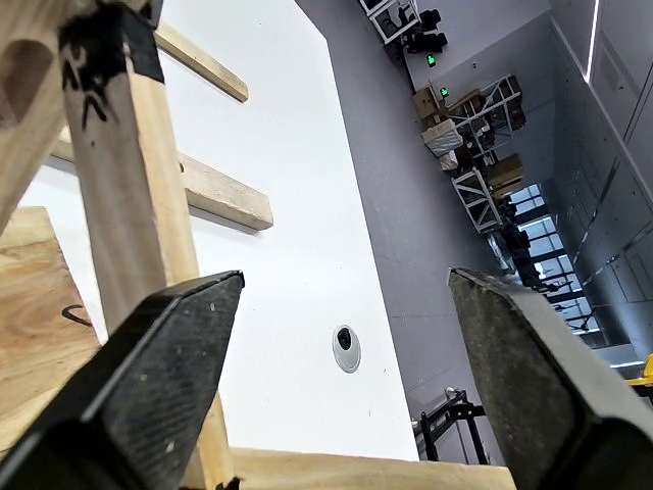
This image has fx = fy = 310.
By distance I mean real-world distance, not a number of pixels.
As the crow flies, the spot at pixel (x=300, y=139) to the spot at pixel (x=349, y=267) is 7.9 inches.
Relative to the camera, the spot at pixel (x=349, y=267) sits at a depth of 17.2 inches.
The direct distance between the spot at pixel (x=538, y=325) and the spot at pixel (x=555, y=395) works out to 0.5 inches.
From where the picture was taken, the spot at pixel (x=555, y=395) is about 2.2 inches away.
